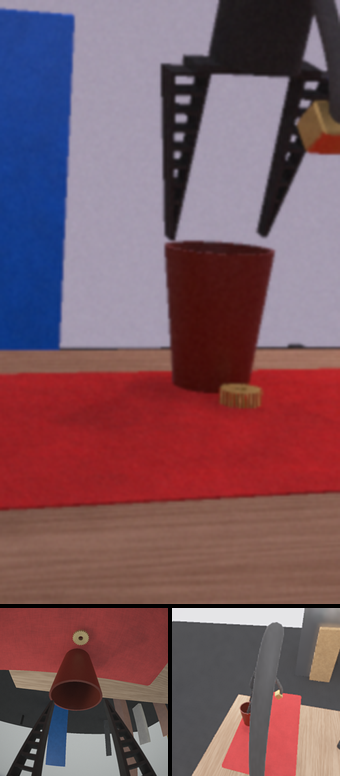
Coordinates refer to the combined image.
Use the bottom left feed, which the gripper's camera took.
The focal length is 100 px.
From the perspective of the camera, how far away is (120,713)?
1.538 metres

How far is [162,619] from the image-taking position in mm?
113

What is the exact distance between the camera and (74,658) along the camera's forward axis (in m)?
0.150

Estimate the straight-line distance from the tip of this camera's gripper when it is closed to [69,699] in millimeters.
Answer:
47

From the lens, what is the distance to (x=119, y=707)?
1602mm

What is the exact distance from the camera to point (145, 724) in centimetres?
187.0

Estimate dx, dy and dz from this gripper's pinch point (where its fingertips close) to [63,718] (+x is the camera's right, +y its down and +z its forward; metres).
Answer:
(-0.394, 0.507, 1.740)

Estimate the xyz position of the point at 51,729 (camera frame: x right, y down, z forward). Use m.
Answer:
(-0.598, 0.696, 1.688)

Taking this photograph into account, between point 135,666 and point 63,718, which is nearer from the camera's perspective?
point 135,666

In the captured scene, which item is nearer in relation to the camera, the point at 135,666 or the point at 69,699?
the point at 69,699

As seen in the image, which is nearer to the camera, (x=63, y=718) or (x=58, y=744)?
(x=58, y=744)

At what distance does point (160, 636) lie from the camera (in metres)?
0.144

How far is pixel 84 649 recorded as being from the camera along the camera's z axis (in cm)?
18.5

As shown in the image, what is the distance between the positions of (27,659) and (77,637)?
12.5 cm

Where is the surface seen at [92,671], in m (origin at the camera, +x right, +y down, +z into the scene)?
(0.012, -0.030, 0.142)

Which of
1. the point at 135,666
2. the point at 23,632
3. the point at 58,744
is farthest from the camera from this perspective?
the point at 58,744

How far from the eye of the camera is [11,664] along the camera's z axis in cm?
19.7

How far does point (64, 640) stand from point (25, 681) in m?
0.171

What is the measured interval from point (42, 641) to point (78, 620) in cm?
8.0

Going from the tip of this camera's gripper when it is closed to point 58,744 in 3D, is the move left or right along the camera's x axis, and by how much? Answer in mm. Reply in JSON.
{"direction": "left", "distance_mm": 447}

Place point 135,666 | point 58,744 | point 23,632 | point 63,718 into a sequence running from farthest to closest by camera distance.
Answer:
point 63,718 → point 58,744 → point 135,666 → point 23,632

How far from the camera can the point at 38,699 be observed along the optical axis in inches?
78.33

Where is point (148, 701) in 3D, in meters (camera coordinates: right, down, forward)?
(0.273, 0.039, 0.357)

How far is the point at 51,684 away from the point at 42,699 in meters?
1.897

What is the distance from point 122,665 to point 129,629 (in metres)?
0.089

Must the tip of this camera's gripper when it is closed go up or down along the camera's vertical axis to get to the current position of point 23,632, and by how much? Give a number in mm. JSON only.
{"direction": "up", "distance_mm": 129}

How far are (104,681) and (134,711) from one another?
2456 mm
